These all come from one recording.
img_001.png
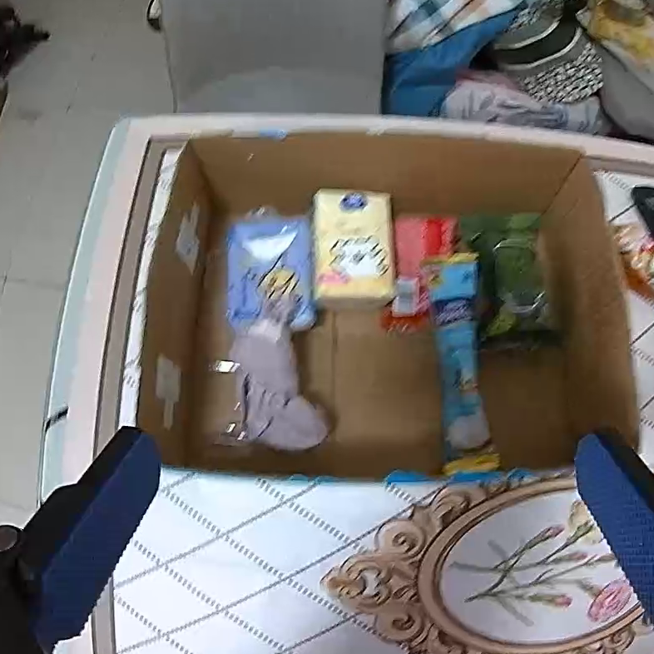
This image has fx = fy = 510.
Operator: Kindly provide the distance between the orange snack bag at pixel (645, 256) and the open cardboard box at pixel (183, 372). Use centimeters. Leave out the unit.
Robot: 41.6
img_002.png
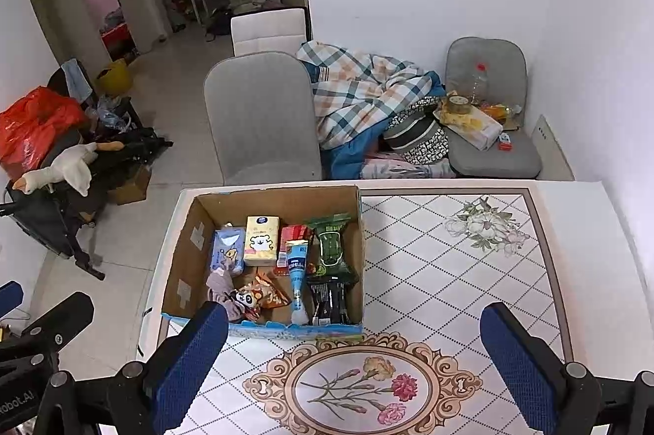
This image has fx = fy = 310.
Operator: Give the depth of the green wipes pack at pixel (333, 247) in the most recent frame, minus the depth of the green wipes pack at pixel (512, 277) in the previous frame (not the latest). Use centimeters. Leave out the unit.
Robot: 12.9
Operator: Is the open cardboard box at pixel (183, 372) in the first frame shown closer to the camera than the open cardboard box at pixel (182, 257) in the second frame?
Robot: yep
